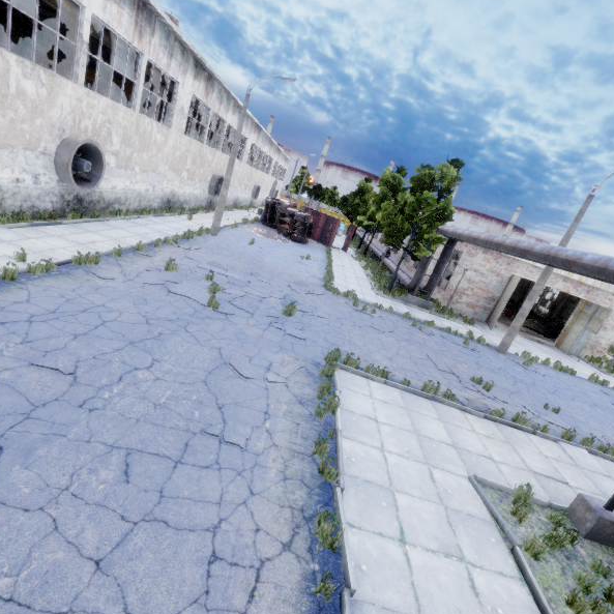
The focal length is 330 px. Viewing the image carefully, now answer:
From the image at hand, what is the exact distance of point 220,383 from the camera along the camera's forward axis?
7.28 metres

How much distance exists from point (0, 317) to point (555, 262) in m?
14.3

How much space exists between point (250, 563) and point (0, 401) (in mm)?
4449

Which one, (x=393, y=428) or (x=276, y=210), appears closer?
(x=393, y=428)

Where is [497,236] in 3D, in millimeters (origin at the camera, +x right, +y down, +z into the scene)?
(7823, -2904, 13702)

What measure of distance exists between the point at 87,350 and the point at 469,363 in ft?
45.9

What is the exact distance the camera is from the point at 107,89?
3896 centimetres

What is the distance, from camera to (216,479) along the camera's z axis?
5041mm

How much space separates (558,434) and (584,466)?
5.11 feet

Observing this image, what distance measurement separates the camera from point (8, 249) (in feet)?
32.6

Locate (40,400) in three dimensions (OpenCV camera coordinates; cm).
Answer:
(-429, 150, 529)

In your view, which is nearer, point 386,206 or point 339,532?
point 339,532

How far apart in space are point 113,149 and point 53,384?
14903 mm

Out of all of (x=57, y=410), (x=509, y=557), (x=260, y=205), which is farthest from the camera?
(x=260, y=205)

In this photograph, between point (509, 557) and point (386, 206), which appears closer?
point (509, 557)

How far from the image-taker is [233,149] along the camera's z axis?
20054mm

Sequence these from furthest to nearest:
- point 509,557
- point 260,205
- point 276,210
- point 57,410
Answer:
point 260,205 > point 276,210 > point 509,557 > point 57,410

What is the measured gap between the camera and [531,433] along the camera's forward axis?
33.3ft

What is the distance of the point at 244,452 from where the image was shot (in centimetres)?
571

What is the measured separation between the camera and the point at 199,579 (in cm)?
378

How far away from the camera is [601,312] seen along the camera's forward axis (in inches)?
862

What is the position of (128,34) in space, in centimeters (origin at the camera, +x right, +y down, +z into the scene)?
(-800, -1223, 1471)

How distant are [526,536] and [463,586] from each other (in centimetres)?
196
